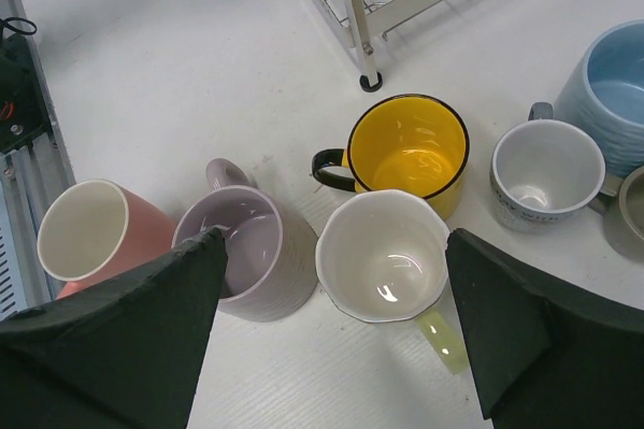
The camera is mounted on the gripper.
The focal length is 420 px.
Q: Looking at the image, does the grey-blue cup at 621,96 sit to the right of the end effector? Write 1 for yes and 0 for no.
A: 1
Q: Which way must you shift to be aligned with the grey-green cup at 641,205: left or right?
A: right
Q: Could you estimate how far the pink mug at 100,230 is from the fingertips of the gripper, in m? Just the number.
A: 0.307
